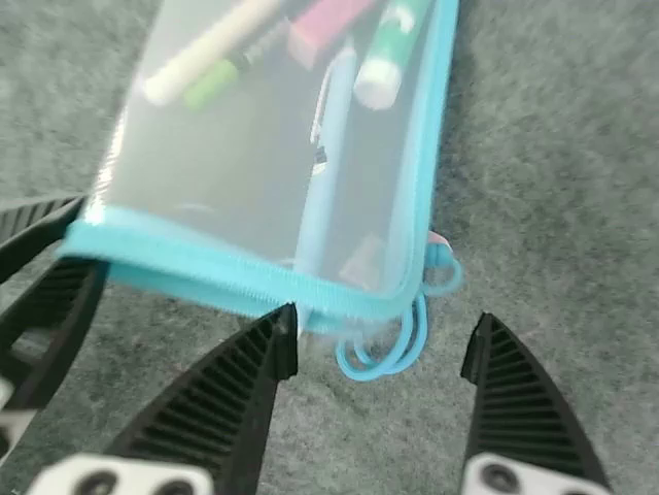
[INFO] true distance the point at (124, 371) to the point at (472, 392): 20 cm
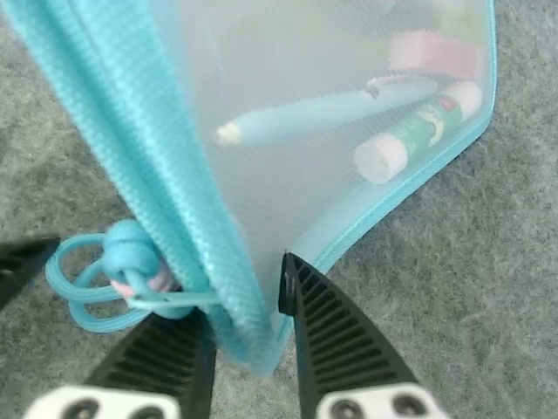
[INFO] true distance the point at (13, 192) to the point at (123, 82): 16 cm
